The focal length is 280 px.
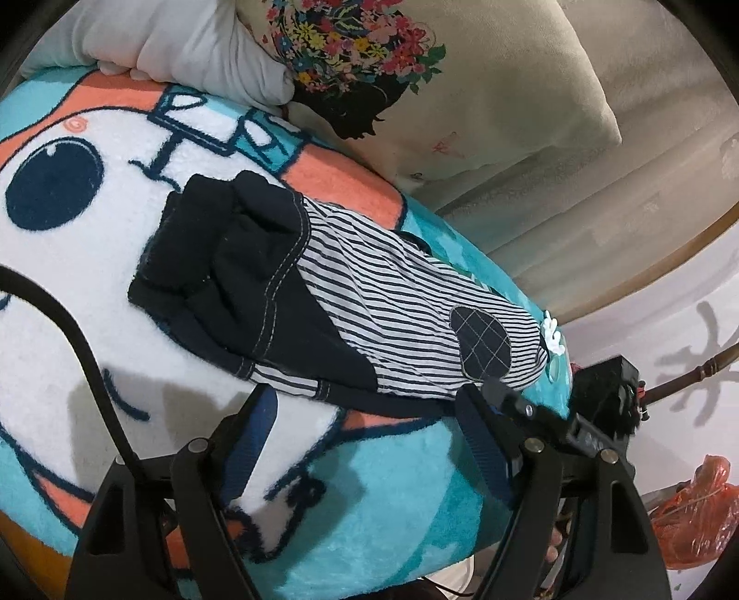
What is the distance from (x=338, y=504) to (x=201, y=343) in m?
0.122

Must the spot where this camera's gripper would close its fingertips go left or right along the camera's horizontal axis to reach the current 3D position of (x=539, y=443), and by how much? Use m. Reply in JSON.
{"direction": "right", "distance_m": 0.054}

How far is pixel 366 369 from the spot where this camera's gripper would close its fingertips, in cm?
3.8

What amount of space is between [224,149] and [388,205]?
0.178m

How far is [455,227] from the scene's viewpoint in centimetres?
41.6

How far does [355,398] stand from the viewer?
173 millimetres

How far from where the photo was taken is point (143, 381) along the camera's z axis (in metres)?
0.107

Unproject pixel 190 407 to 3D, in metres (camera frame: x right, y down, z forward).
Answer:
(-0.089, 0.049, 0.118)

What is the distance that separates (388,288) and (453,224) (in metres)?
0.253

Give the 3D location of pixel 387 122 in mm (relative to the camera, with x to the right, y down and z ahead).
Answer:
(19, -173, 221)

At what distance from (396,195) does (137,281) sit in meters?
0.278

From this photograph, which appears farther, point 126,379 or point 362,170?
point 362,170

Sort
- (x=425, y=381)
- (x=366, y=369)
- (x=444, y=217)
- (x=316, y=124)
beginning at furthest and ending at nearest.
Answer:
(x=444, y=217), (x=316, y=124), (x=425, y=381), (x=366, y=369)

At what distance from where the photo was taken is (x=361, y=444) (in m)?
0.169

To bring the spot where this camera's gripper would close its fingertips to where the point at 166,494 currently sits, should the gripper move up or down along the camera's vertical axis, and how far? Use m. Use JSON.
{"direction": "down", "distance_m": 0.018}

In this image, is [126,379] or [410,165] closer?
[126,379]

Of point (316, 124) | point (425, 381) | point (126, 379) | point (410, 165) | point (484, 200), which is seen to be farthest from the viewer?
point (484, 200)

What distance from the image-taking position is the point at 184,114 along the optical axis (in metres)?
0.175

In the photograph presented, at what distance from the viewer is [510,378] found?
294 mm

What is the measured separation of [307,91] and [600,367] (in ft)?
1.228

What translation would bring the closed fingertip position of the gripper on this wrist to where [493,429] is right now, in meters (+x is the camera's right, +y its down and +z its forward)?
(0.041, 0.004, -0.051)

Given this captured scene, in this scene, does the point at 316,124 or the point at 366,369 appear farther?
the point at 316,124

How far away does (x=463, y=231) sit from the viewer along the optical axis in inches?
16.43

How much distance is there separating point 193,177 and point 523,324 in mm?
397

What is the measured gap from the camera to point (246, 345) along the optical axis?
132 mm

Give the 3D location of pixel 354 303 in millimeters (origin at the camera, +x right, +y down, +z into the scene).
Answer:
(-8, -5, 184)

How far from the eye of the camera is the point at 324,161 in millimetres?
257
